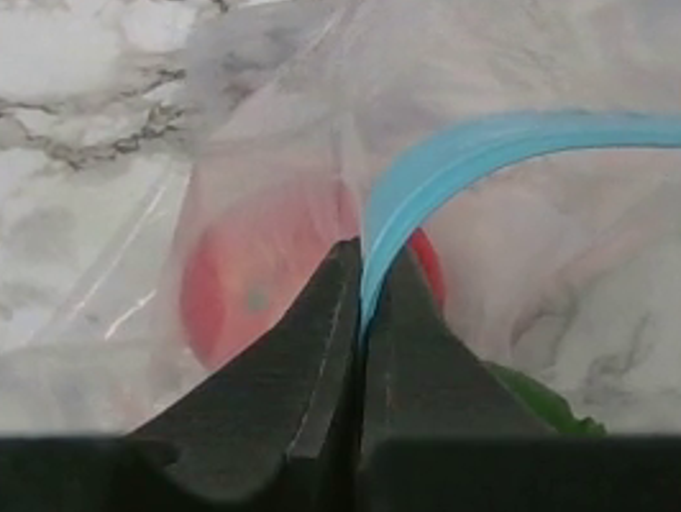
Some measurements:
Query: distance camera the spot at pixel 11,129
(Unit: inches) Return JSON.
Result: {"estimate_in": 15.9}
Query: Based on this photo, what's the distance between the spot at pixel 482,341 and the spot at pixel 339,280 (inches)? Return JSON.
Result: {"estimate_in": 8.9}
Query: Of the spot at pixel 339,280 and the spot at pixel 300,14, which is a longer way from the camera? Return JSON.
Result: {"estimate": "spot at pixel 300,14"}
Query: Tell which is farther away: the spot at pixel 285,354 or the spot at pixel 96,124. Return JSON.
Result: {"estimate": "spot at pixel 96,124"}
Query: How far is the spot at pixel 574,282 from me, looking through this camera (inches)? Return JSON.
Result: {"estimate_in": 13.5}
